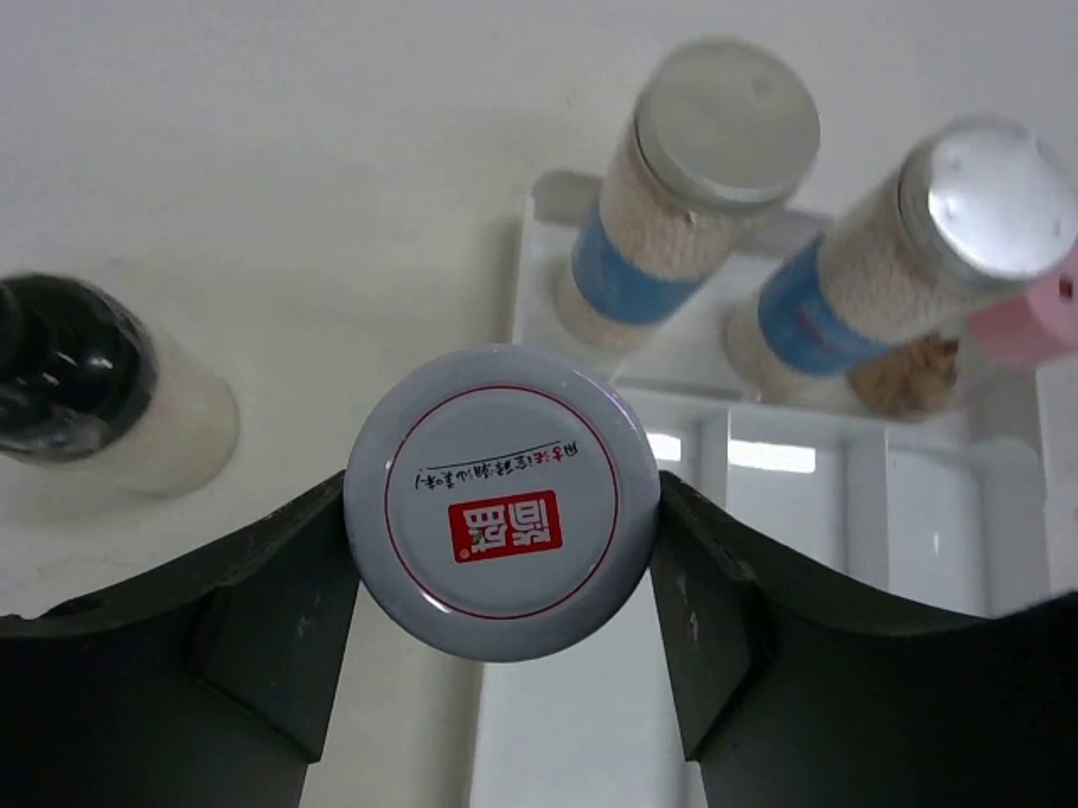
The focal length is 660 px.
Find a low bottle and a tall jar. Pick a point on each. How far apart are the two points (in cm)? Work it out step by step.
Low bottle: pixel (106, 399), depth ≈ 20.0 cm
Tall jar: pixel (720, 142), depth ≈ 20.1 cm
Difference in the image plane ≈ 20.5 cm
Depth difference = 20.1 − 20.0 = 0.1 cm
Distance = √(difference in the image plane² + depth difference²) = √(20.5² + 0.1²) = 20.5 cm
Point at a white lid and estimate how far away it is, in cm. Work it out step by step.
Location: (502, 475)
Edges: (501, 345), (501, 660)
Apparent size = 660 − 345 = 315 px
Physical size ≈ 6.0 cm
Distance from the camera = focal length × physical size ÷ apparent size = 660 × 6.0 ÷ 315 = 12.6 cm
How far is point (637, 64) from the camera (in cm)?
38.8
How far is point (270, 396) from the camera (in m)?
0.313
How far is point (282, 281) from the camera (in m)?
0.327
